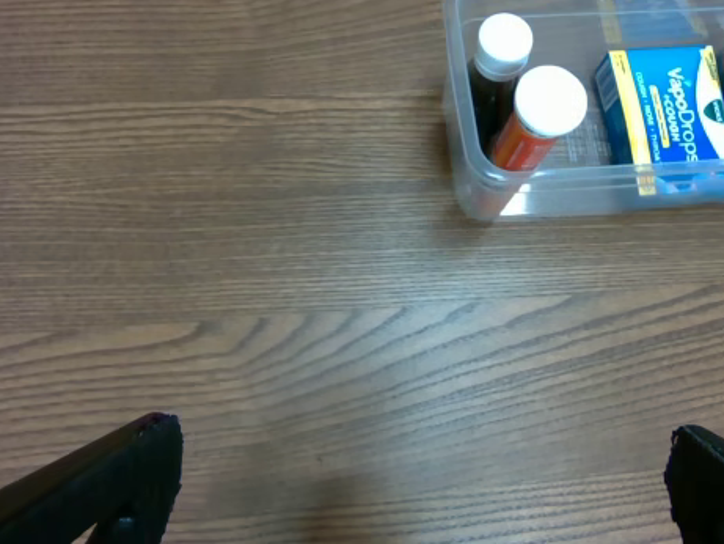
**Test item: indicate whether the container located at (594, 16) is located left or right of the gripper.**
right

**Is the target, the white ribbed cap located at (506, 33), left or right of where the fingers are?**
right

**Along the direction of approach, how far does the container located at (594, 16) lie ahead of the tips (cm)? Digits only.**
30.2

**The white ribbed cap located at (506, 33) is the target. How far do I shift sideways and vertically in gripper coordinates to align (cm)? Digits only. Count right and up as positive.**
4.4, 6.2

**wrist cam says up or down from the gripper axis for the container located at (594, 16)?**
up

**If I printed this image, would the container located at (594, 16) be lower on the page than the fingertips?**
no

